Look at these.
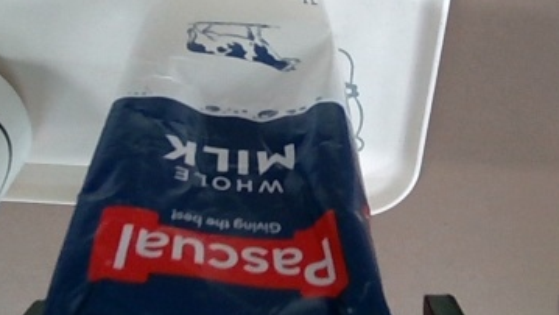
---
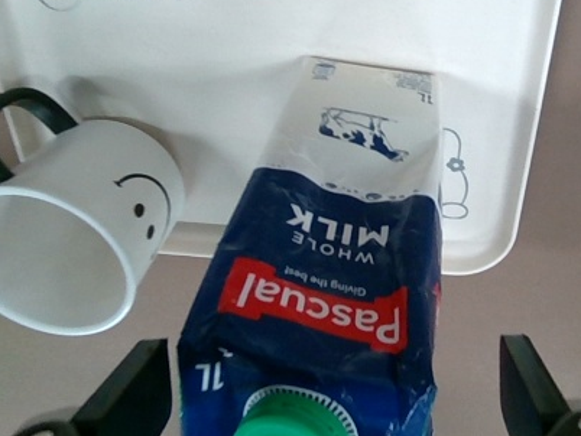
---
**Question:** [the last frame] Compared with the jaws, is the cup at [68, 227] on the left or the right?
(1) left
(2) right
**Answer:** 1

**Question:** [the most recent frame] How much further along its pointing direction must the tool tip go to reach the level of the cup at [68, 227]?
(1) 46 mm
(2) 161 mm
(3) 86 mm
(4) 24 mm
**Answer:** 2

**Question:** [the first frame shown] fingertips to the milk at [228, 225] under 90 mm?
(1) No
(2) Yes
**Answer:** 2

